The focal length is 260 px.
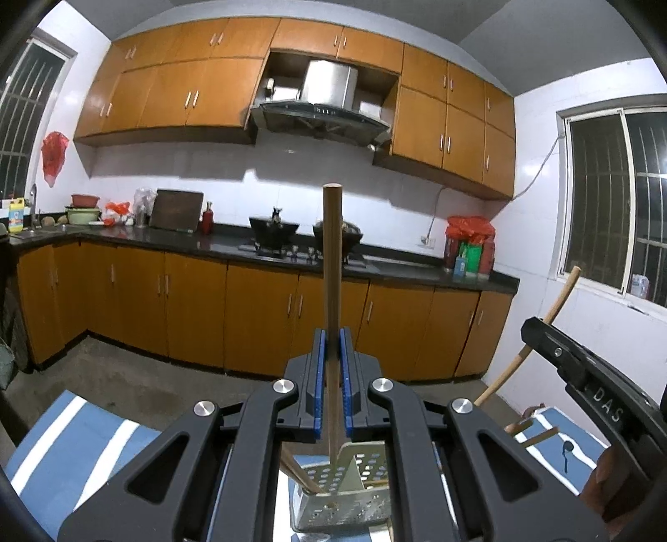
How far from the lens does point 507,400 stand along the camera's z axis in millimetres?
1410

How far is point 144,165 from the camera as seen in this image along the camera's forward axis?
155.0cm

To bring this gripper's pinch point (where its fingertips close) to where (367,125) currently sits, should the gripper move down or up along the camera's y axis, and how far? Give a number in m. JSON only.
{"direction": "up", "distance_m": 0.907}

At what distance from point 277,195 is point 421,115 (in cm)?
117.3

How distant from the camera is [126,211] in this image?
1.534m

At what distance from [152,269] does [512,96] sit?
307.4 cm

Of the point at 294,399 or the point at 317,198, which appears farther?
the point at 317,198

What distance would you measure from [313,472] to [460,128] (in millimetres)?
2022

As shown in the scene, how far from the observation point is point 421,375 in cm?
158.9

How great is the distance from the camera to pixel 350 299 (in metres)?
1.397

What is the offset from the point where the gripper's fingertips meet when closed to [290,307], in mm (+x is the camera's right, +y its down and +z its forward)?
(-222, 160, 1225)

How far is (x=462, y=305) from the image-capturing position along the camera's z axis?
4.974ft

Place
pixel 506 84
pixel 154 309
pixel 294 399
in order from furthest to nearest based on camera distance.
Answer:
pixel 506 84, pixel 154 309, pixel 294 399

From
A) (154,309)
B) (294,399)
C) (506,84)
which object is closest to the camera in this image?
(294,399)

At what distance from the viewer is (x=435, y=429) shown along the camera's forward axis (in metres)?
0.061

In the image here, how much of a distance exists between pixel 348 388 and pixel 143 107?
6.738 feet

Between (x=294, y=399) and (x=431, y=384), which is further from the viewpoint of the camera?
(x=431, y=384)

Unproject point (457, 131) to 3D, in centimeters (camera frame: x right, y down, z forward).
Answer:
(89.5, -99.2, 149.1)

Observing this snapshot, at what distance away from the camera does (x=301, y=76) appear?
61.39 inches

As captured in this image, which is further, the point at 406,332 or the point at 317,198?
the point at 317,198

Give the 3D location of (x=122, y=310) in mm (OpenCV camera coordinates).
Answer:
(-1319, 251, 1205)

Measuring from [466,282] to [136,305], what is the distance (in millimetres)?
2107

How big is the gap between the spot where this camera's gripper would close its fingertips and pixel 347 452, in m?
0.198

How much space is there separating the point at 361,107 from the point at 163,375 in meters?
2.342

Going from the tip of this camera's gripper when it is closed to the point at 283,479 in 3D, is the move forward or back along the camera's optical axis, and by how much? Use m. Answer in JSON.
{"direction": "forward", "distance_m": 0.153}

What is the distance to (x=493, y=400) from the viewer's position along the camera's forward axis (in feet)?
4.759

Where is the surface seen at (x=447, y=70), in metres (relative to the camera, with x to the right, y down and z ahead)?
(0.882, -1.532, 1.376)
